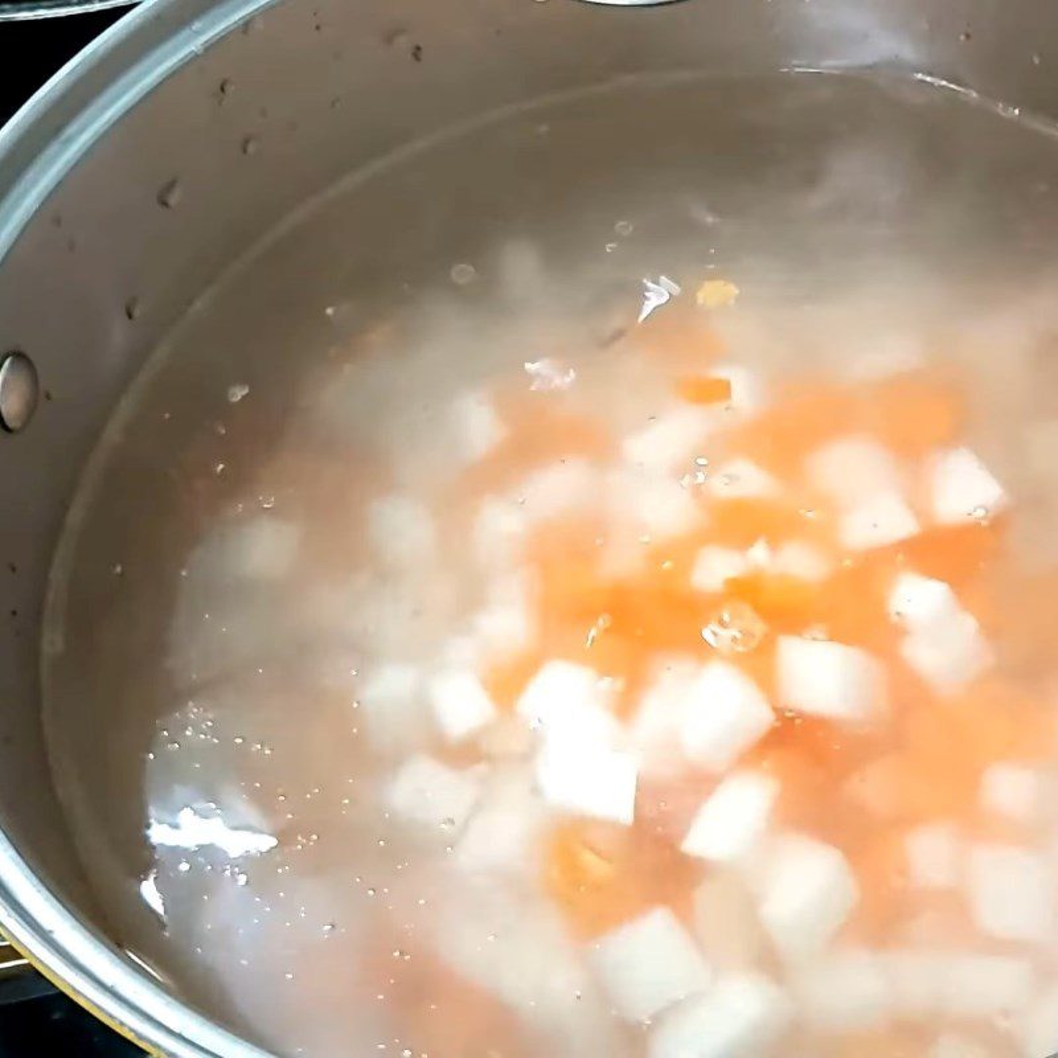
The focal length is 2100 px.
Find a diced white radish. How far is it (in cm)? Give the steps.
Location: (804, 894)
Edge pixels: (803, 960), (804, 836)
Size in pixels = √((804 − 803)² + (960 − 836)²) = 124 px
True size ≈ 1.6 cm
Distance = focal length × true size ÷ size in pixels = 2100 × 1.6 ÷ 124 = 27.1 cm
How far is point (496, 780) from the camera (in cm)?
28.1
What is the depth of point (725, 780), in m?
0.280
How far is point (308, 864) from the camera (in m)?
0.275
